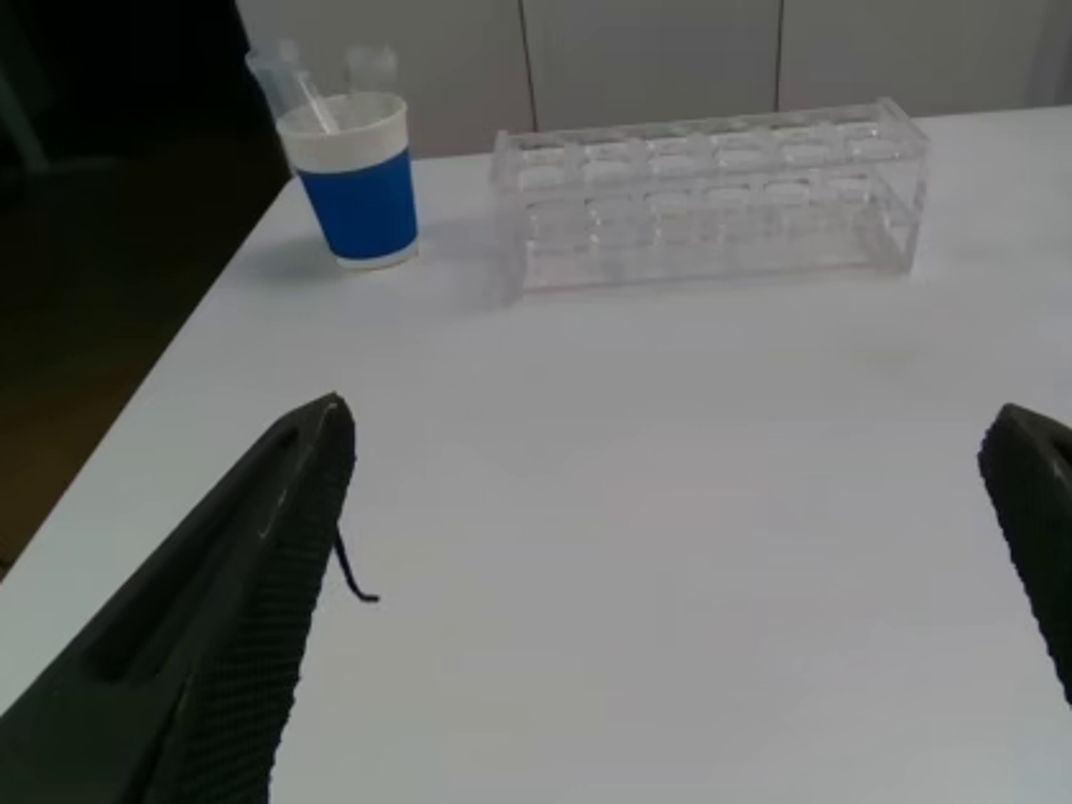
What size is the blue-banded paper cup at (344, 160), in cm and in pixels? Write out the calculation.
Physical size: about 10.8 cm
Edge pixels: (338, 98), (356, 265)
Size in pixels = sqrt((356 - 338)^2 + (265 - 98)^2) = 168 px
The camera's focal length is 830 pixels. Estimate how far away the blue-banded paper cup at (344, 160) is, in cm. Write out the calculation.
Depth = focal length * physical size / size in pixels = 830 * 10.8 / 168 = 53.4 cm
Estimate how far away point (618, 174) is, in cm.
46.1
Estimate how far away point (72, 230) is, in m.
2.662
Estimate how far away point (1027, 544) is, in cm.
10.6
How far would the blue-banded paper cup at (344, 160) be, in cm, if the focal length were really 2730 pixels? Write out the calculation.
Depth = focal length * physical size / size in pixels = 2730 * 10.8 / 168 = 175.5 cm
